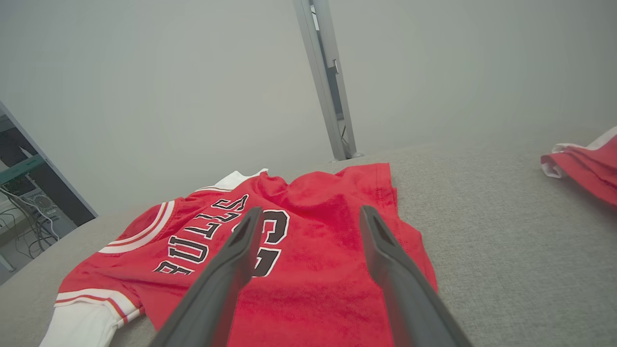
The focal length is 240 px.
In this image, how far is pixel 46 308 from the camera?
291mm

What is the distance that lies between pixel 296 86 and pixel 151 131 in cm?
46.8

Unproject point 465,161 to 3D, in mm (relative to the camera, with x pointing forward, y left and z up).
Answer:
(307, -205, 41)

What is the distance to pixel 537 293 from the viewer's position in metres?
0.150

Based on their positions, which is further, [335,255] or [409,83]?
[409,83]

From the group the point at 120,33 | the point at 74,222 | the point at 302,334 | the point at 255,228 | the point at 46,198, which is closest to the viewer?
the point at 255,228

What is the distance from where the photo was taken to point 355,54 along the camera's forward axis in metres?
0.580

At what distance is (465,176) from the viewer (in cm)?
27.7

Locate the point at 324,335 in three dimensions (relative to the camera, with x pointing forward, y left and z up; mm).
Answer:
(165, -12, -100)

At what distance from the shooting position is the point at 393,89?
61.2 cm

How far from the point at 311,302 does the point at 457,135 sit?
2.195ft

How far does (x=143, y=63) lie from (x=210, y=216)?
569mm

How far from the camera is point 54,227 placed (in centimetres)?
127.6

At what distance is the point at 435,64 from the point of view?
56.6 centimetres

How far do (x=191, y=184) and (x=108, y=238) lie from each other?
1.371 feet

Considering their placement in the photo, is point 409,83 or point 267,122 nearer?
point 409,83

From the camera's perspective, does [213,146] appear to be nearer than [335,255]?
No

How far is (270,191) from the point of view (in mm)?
336

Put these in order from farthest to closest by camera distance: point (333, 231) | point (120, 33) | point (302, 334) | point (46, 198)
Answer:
1. point (46, 198)
2. point (120, 33)
3. point (333, 231)
4. point (302, 334)

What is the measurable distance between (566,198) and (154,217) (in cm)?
46.9

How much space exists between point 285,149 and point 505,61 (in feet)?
1.951

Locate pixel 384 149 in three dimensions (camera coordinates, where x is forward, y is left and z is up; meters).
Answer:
(0.703, -0.226, 0.129)

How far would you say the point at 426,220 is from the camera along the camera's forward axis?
0.231m
